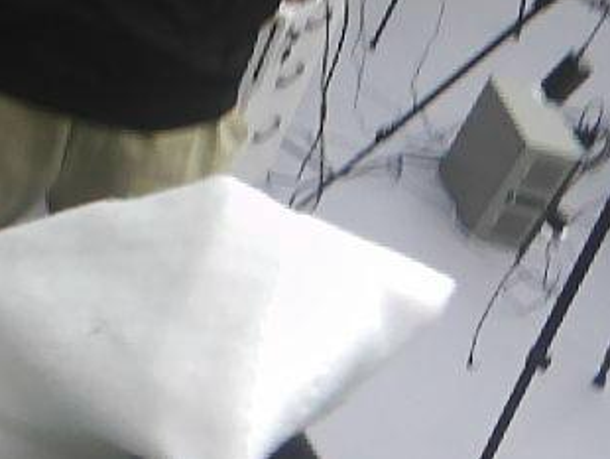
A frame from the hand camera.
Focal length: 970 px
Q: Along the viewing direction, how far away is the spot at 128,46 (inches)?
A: 34.3 inches or so.
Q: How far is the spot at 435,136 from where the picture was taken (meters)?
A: About 3.064 meters from the camera.
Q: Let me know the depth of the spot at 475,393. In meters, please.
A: The camera is 2.206 meters from the spot at 475,393.
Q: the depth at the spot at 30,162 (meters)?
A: Around 0.958 meters.
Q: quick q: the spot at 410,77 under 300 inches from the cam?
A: Yes
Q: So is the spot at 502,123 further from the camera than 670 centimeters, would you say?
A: No
